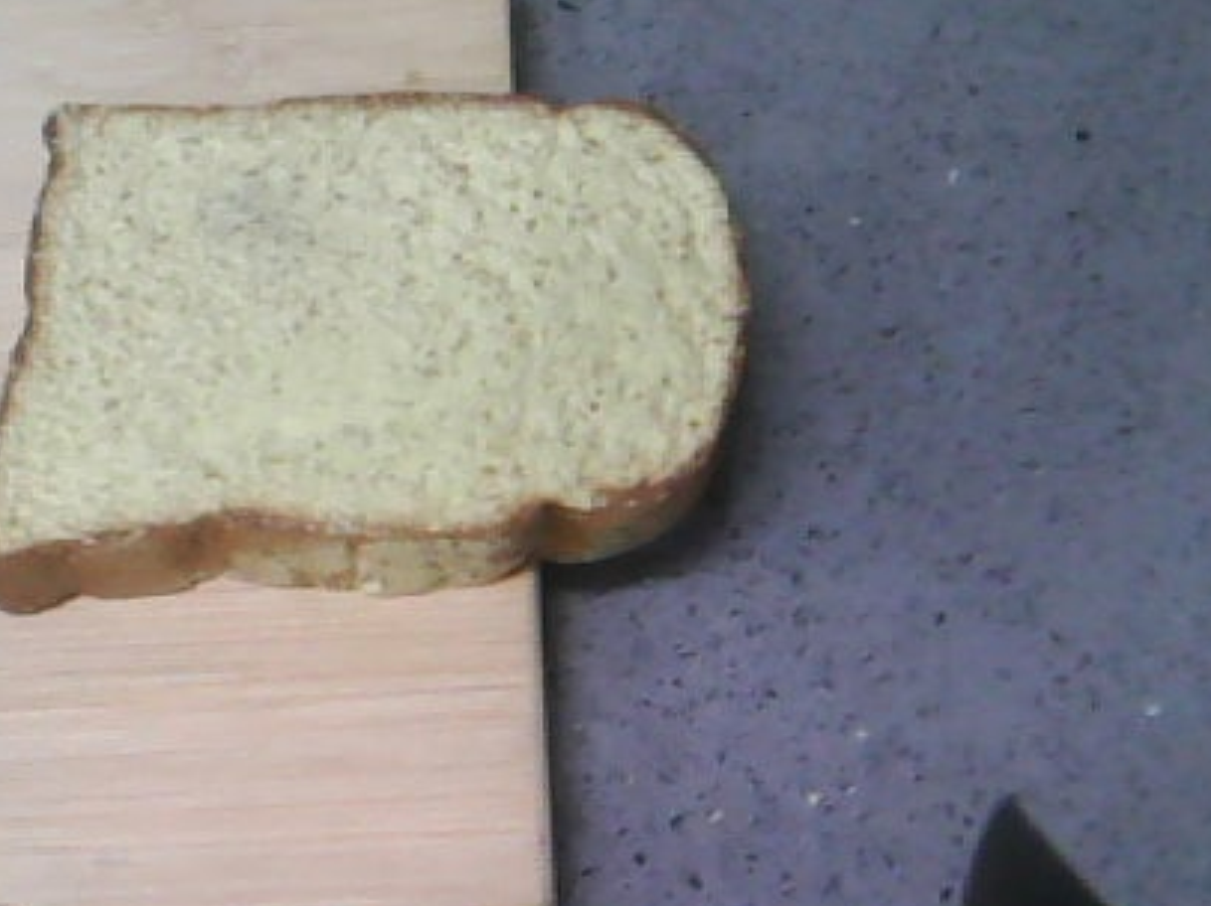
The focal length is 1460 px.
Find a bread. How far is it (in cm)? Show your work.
Pixel: (374, 341)
Edge pixels: (14, 360), (741, 332)
Apparent size = sqrt((741 - 14)^2 + (360 - 332)^2) = 728 px
True size: about 13.9 cm
Distance = focal length * true size / apparent size = 1460 * 13.9 / 728 = 27.9 cm
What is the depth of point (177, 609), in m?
0.275
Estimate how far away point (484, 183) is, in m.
0.296
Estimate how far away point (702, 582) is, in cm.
28.5
